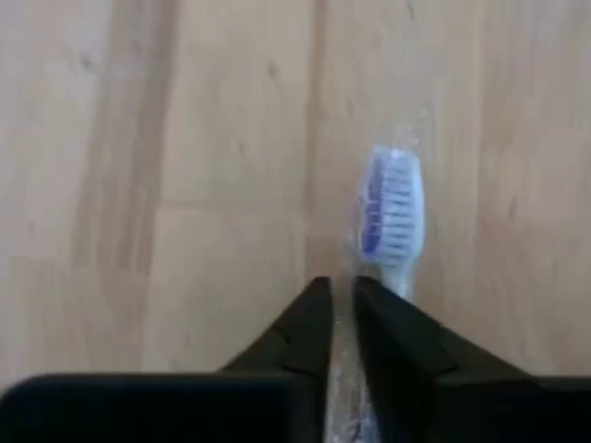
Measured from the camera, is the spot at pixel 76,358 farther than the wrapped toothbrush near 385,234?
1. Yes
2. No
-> 1. Yes
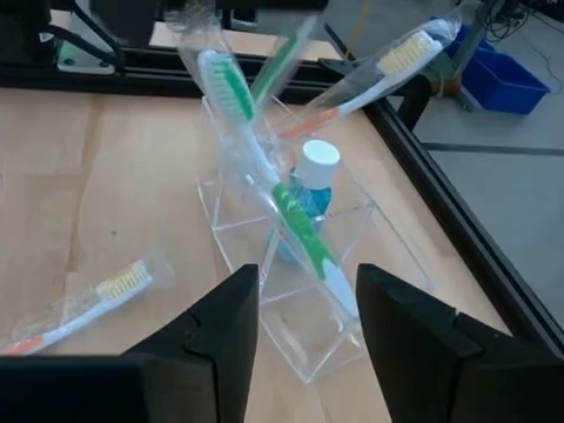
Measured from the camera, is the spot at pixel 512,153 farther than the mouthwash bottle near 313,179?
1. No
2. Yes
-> 2. Yes
